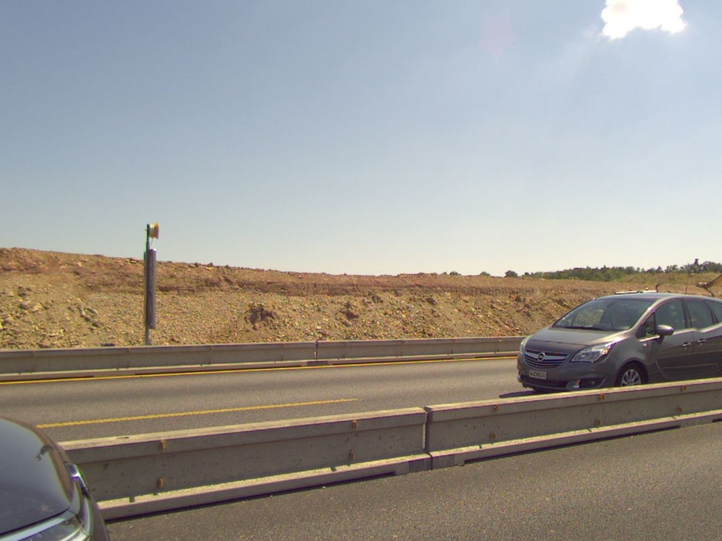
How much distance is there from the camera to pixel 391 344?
13.5m

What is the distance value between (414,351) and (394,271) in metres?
35.9

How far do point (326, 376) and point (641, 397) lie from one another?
5.20 metres

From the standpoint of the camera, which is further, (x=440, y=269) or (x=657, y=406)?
(x=440, y=269)

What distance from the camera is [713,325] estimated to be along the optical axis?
371 inches

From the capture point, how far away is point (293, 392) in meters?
8.66

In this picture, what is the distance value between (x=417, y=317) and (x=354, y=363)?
337 inches

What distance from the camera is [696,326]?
9.03 metres

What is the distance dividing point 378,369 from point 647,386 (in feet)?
18.0

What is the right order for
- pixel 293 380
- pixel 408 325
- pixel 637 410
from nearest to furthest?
pixel 637 410 → pixel 293 380 → pixel 408 325

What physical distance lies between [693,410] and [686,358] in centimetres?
205

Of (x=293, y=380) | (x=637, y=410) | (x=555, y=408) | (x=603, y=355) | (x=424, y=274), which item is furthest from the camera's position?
(x=424, y=274)

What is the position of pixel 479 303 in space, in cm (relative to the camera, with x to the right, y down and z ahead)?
(467, 126, 2307)

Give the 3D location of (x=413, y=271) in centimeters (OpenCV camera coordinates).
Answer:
(456, 16, 5051)

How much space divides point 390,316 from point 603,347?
1200cm

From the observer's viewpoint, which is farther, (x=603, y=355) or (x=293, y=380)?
(x=293, y=380)

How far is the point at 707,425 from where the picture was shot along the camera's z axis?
6.77 m

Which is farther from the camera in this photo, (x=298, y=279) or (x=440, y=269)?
(x=440, y=269)

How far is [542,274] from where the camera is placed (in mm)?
59148

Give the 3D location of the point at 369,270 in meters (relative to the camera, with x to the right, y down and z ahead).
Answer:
(0.72, 0.02, 47.99)

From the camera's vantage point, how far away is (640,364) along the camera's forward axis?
27.4 feet

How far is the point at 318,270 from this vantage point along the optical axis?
4536cm

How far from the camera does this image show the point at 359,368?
11.4 metres
